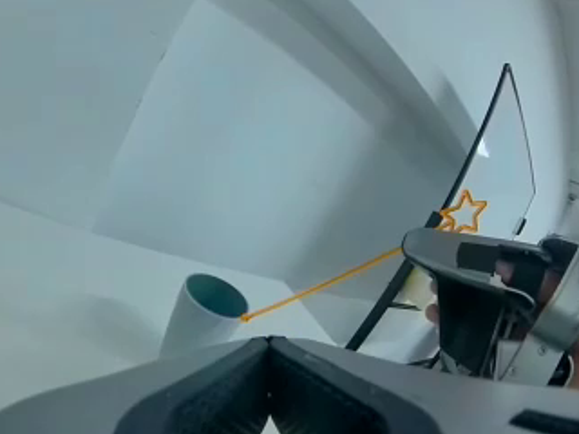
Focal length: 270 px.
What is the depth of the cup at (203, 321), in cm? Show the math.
True span ≈ 6.8 cm
Edge pixels: (172, 311), (234, 332)
Span in pixels = √((234 − 172)² + (332 − 311)²) = 65 px
Depth = focal length × true span / span in pixels = 270 × 6.8 / 65 = 28.2 cm
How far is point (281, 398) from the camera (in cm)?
9.5
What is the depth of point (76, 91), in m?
0.387
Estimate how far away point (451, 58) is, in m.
0.750
